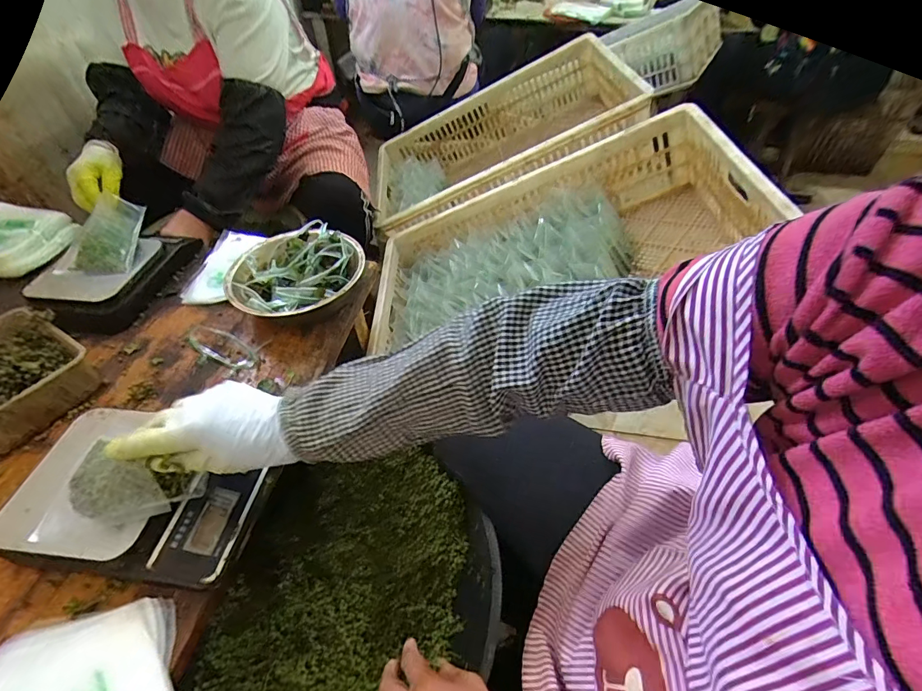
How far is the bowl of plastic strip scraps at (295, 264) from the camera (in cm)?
61.9
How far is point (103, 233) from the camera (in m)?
0.63
